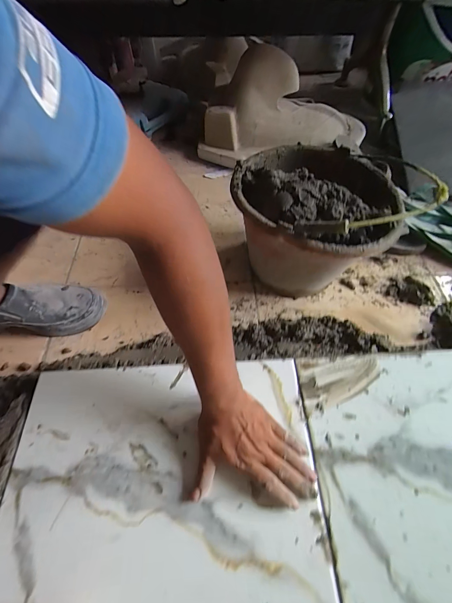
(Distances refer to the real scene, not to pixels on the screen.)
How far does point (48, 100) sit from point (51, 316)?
1.476ft

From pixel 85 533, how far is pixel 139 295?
1.267 ft

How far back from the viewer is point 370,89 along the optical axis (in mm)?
975

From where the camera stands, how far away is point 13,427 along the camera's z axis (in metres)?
0.403

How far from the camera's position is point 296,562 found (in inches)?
12.77

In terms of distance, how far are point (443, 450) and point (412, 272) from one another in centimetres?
38.7

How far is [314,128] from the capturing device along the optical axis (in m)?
0.800

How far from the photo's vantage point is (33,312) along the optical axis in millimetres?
492

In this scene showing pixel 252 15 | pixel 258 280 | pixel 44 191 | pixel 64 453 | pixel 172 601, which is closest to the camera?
pixel 44 191

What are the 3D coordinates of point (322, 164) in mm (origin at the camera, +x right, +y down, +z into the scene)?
(186, -264, 545)

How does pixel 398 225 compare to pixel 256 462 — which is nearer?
pixel 256 462

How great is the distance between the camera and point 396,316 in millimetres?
582

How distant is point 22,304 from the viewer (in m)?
0.486

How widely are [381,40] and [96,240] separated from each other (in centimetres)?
104.9

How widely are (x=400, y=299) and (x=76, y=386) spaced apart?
63.3 centimetres

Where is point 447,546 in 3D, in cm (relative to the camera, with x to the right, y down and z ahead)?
(26.2, 28.8, 33.4)

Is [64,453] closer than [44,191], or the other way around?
[44,191]

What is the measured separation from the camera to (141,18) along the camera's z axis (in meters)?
0.679

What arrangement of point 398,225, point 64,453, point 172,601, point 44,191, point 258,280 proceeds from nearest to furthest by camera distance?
point 44,191 < point 172,601 < point 64,453 < point 398,225 < point 258,280

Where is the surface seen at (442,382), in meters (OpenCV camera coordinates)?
(0.335, 0.125, 0.439)

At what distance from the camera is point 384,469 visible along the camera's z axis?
1.229 feet

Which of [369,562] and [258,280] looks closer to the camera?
[369,562]

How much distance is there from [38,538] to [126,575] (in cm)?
11.4
